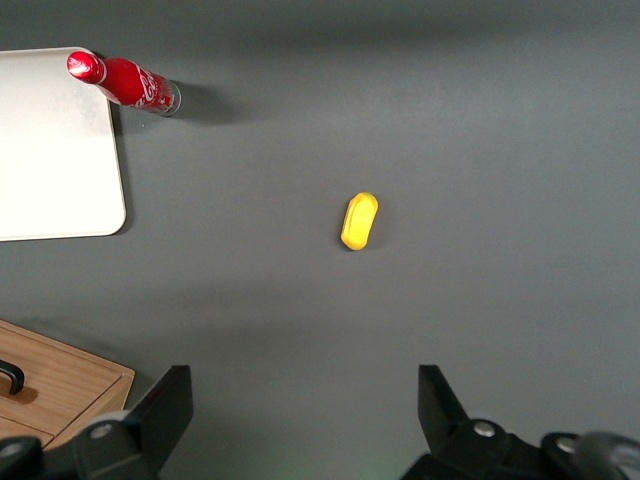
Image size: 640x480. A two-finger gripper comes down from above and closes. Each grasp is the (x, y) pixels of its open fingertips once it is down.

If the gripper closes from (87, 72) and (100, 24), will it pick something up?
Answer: No

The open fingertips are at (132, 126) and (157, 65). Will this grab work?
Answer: No

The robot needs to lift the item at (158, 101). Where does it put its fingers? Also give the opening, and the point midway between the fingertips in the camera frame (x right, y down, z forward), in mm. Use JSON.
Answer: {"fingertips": [[99, 99], [114, 53]], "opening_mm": 50, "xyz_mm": [-229, -172, 401]}

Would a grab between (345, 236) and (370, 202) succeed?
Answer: No

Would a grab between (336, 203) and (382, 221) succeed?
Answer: Yes

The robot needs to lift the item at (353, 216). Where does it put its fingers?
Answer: [[338, 214], [375, 225]]

